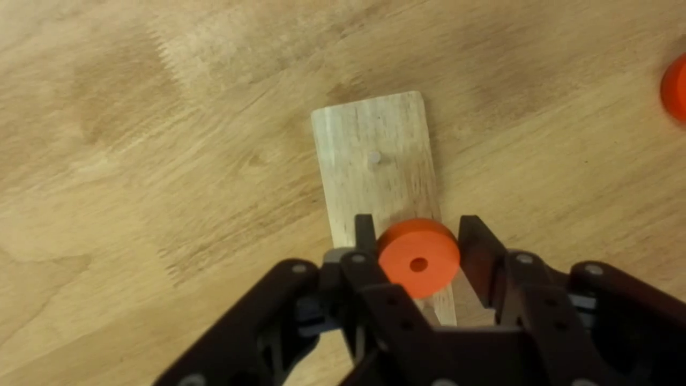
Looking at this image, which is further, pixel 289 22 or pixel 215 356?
pixel 289 22

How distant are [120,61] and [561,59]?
22.0cm

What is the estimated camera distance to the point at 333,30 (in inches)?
7.68

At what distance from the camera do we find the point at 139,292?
212 millimetres

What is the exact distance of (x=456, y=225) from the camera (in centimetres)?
20.3

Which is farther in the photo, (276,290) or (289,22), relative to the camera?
(289,22)

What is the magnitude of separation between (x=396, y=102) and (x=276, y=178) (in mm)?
72

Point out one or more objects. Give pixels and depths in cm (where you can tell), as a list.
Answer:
- short peg (373,158): 18.2 cm
- stand (375,198): 18.5 cm
- orange ring (420,265)

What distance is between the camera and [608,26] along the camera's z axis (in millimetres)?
190

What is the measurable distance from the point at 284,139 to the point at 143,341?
135 millimetres

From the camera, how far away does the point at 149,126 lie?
20.3 cm

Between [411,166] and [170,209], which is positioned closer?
[411,166]

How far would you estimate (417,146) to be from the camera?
18.1cm

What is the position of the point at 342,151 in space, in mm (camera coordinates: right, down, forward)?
(-1, -20, 183)

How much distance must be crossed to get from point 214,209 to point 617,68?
0.699 ft

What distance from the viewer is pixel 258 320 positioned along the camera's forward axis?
3.76 inches

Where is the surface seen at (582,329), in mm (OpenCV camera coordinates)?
(53, 30, 87)

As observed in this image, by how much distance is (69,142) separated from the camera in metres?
0.205
